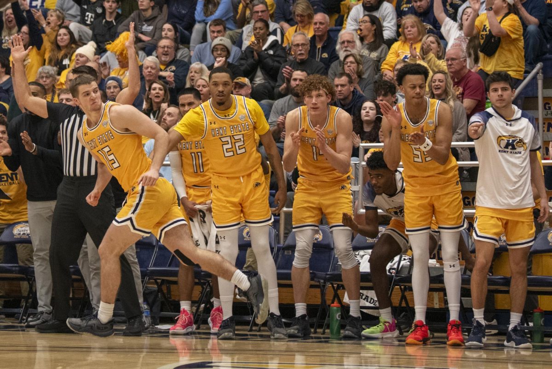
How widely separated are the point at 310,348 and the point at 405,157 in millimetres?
2680

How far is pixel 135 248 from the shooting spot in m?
17.1

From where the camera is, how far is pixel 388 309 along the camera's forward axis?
47.9 feet

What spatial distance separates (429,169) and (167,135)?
2458 millimetres

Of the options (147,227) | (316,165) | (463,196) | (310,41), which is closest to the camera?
(147,227)

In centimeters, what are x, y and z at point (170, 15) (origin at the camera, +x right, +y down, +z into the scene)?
(-189, -304, 2775)

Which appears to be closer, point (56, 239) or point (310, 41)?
point (56, 239)

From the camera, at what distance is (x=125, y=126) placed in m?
12.7

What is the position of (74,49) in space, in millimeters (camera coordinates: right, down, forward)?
(-3426, -2297, 26187)

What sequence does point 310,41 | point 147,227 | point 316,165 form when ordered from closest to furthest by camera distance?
point 147,227 < point 316,165 < point 310,41

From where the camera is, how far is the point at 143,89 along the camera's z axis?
23.2 m

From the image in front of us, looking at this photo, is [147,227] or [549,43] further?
[549,43]

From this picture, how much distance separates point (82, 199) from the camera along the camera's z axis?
14.2 meters

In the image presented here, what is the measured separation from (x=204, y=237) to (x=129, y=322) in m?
1.83

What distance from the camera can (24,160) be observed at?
1630 cm

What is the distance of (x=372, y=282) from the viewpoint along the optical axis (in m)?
14.7

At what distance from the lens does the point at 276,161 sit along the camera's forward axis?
47.2ft

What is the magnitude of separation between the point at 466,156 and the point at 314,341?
15.6 feet

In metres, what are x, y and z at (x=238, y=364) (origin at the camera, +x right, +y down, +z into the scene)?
(-0.23, 1.10, 9.41)

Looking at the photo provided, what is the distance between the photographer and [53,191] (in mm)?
16109

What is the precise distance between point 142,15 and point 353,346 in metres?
15.1

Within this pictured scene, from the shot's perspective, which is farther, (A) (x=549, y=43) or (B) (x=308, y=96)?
(A) (x=549, y=43)

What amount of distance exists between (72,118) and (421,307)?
12.5 ft
